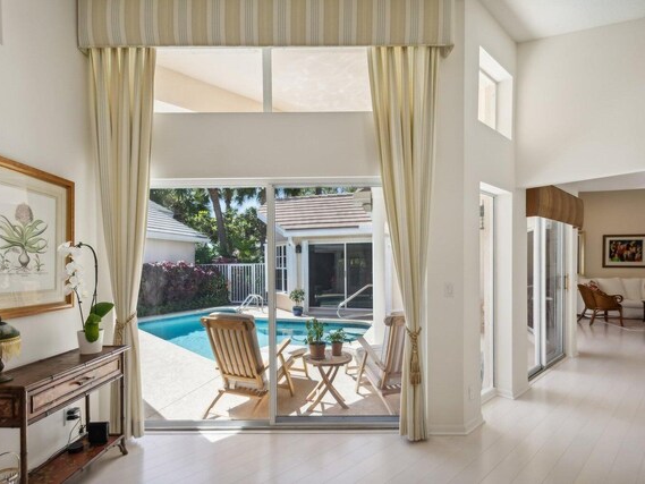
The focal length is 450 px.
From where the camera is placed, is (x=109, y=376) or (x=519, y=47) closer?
(x=109, y=376)

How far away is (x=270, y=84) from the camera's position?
12.0ft

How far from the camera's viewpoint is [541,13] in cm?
404

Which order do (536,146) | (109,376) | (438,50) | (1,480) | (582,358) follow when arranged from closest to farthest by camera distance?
(1,480) < (109,376) < (438,50) < (536,146) < (582,358)

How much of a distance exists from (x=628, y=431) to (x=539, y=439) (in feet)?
2.68

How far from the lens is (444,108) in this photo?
3.61 meters

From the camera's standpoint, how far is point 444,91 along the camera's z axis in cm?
361

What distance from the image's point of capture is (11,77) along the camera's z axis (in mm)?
2690

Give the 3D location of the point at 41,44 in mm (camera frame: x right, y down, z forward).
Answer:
(-1884, -1322, 2995)

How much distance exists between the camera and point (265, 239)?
3767mm

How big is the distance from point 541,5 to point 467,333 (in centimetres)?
290

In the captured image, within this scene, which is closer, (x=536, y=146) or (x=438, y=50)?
(x=438, y=50)

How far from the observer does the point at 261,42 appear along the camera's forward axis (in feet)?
11.4

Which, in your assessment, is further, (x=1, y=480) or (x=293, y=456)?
(x=293, y=456)

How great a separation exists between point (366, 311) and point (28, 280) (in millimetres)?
2456

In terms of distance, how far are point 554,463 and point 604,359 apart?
3755mm

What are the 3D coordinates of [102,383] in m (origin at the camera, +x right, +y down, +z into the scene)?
(-1.42, 0.92, 2.89)

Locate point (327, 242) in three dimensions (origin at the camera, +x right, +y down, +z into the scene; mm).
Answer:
(38, 0, 3821)

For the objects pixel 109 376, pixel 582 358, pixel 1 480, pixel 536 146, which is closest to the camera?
pixel 1 480

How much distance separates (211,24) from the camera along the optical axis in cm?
344

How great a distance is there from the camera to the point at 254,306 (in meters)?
3.75

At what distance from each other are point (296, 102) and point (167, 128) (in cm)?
107

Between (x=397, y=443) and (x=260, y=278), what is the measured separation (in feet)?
5.50
